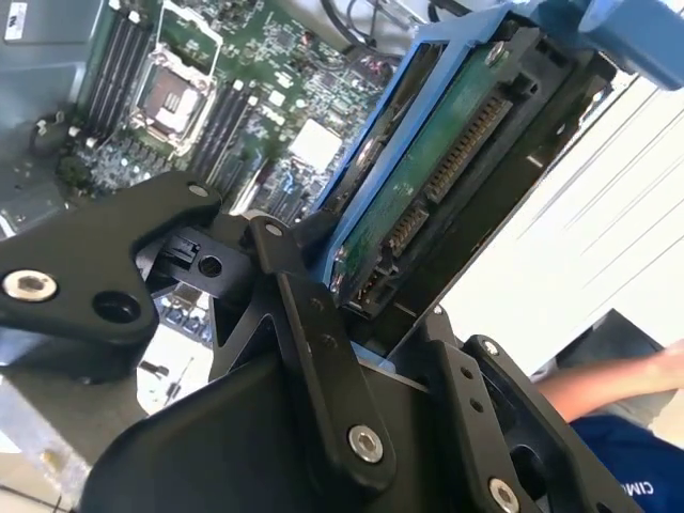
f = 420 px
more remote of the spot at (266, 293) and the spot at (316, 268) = The spot at (316, 268).
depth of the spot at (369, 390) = 0.07 metres.
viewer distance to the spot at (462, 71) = 0.11 metres.
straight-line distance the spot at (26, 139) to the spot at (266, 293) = 0.47 metres.
